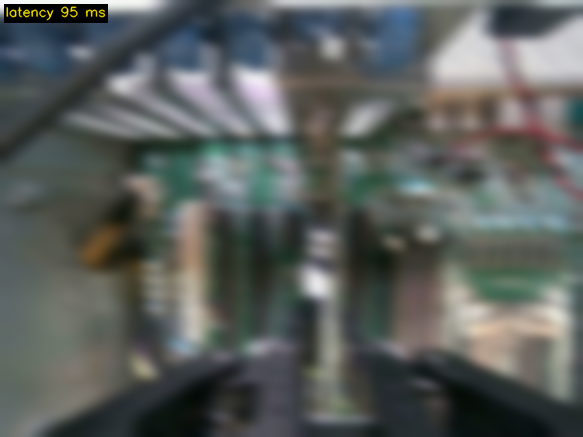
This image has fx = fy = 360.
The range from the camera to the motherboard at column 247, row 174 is 0.22 meters.
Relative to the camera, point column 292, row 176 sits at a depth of 0.22 meters.
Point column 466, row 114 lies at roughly 0.20 meters from the camera.
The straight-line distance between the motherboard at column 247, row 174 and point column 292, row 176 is 0.03 meters.
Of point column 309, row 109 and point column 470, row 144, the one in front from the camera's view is point column 309, row 109.
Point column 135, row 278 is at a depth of 0.23 meters.
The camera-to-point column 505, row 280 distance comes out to 0.22 meters.
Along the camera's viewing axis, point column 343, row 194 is 0.22 meters out.
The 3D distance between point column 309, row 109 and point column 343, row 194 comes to 0.09 meters.
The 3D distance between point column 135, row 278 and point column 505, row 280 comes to 0.23 meters.
